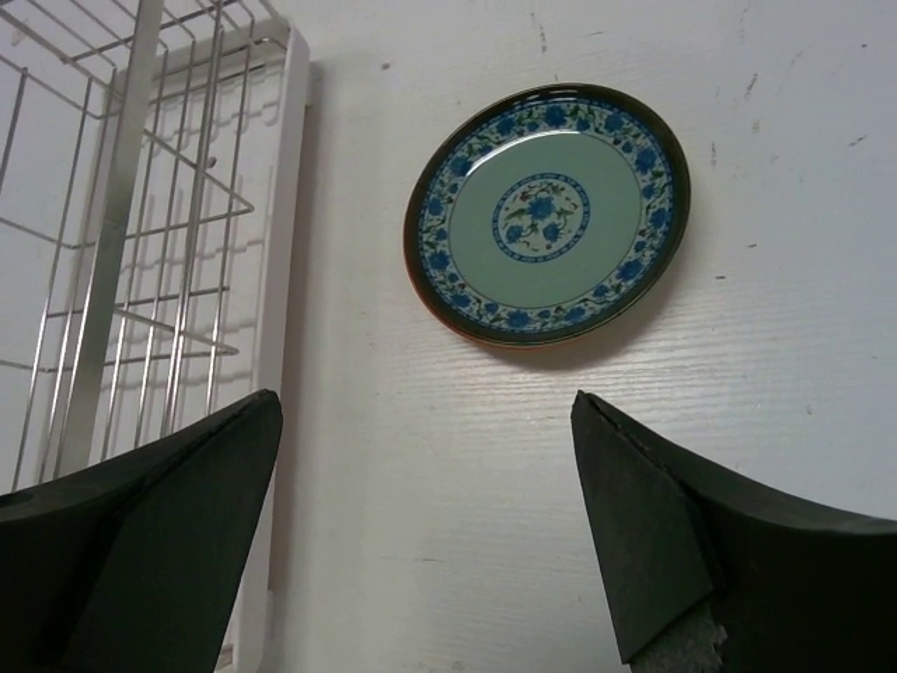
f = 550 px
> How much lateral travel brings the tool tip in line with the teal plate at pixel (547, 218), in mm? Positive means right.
+58
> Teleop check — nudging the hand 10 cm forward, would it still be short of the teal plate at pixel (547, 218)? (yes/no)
Yes.
